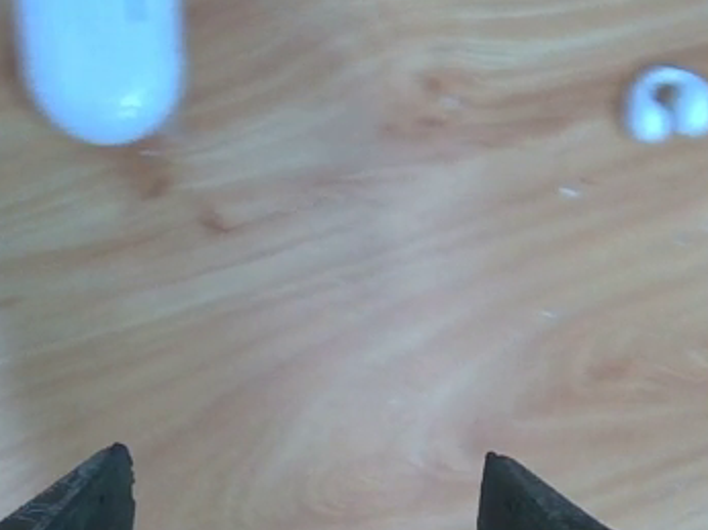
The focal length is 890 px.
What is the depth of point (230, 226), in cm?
25.9
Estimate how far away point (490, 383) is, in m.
0.296
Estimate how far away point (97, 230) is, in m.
0.249
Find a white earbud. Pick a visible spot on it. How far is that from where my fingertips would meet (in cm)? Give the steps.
Where the fingertips would meet: pixel (304, 472), depth: about 14.9 cm
White earbud: pixel (674, 99), depth: about 28.3 cm
Forward = object depth - fingertip depth = 28.3 - 14.9 = 13.4 cm
Right of the fingertips: about 11.7 cm
Down from the fingertips: about -10.4 cm
Straight-line distance = sqrt(forward^2 + right^2 + down^2) = sqrt(13.4^2 + 11.7^2 + (-10.4)^2) = 20.6 cm
